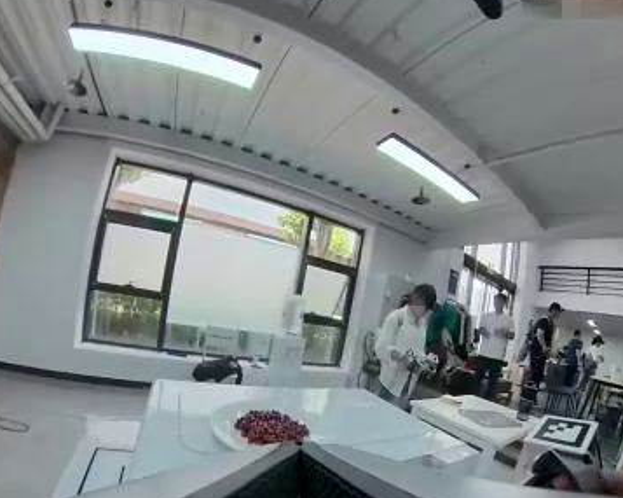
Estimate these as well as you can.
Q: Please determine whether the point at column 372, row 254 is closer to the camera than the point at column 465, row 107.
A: Nope
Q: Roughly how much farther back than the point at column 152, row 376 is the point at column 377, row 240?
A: The point at column 377, row 240 is farther by 5.6 ft.
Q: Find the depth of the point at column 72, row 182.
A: I'd say 7.7 ft.
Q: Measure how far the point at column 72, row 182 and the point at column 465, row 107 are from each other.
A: approx 12.5 ft
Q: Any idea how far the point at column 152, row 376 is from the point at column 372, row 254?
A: I'd say 11.3 ft.
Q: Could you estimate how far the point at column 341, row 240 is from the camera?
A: 13.8 ft or so.
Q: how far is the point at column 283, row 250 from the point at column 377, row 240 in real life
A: Roughly 4.9 ft.
